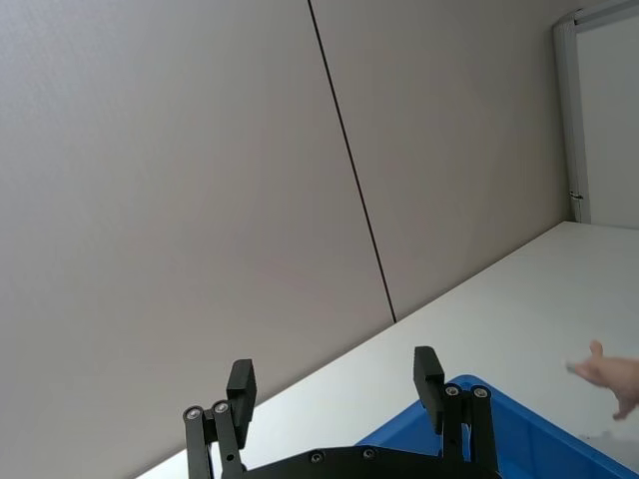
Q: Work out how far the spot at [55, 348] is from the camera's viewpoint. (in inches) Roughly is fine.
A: ~16 in
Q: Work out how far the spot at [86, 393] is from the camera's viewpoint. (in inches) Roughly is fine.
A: ~16 in
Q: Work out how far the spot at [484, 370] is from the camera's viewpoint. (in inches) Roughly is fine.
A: ~18 in
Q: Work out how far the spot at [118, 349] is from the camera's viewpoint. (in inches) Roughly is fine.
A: ~17 in
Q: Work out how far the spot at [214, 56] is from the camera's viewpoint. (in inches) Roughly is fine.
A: ~17 in
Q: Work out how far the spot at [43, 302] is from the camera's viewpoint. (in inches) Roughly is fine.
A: ~15 in
